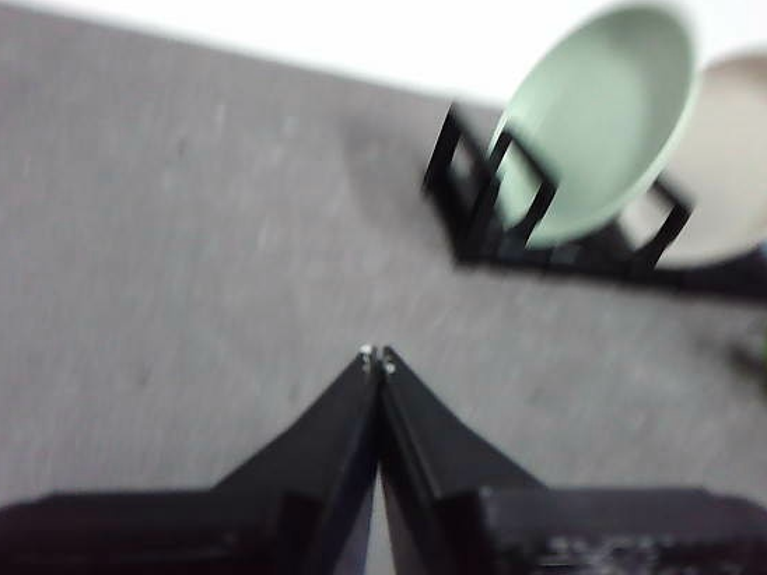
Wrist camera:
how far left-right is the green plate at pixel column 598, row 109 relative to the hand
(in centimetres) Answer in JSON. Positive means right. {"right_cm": 18.0}
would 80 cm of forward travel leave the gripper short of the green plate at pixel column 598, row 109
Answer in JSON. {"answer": false}
